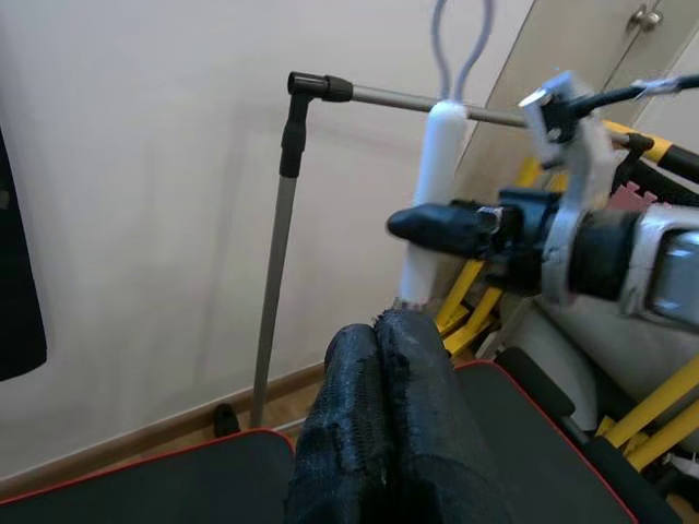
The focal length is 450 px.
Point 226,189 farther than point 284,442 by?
around 12.0 cm
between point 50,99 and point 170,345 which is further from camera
point 170,345
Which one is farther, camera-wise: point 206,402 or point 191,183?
point 206,402
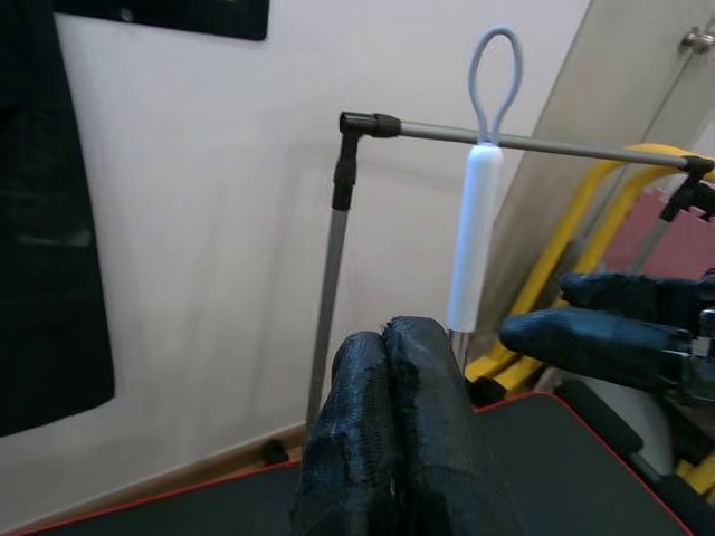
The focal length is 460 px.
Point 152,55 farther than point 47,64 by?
around 6.2 cm
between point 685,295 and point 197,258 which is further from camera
point 197,258
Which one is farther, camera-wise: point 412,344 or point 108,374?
point 108,374
